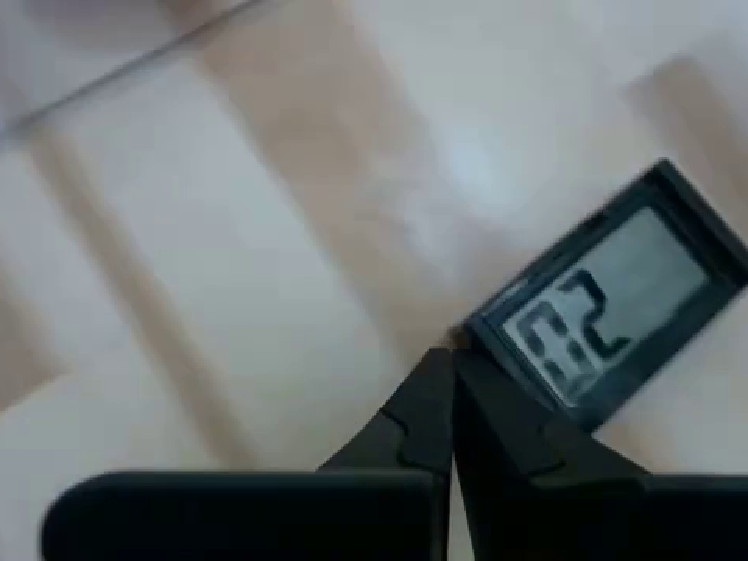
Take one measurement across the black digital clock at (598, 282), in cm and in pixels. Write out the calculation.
Physical size: about 3.5 cm
Opposite edges: (560, 241), (667, 357)
Size in pixels = sqrt((667 - 560)^2 + (357 - 241)^2) = 158 px
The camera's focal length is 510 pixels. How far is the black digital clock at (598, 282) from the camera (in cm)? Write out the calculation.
Distance = focal length * physical size / size in pixels = 510 * 3.5 / 158 = 11.3 cm
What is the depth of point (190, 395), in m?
0.110
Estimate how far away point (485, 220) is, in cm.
12.6
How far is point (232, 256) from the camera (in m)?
0.116
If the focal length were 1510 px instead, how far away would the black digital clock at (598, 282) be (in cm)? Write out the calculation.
Distance = focal length * physical size / size in pixels = 1510 * 3.5 / 158 = 33.4 cm
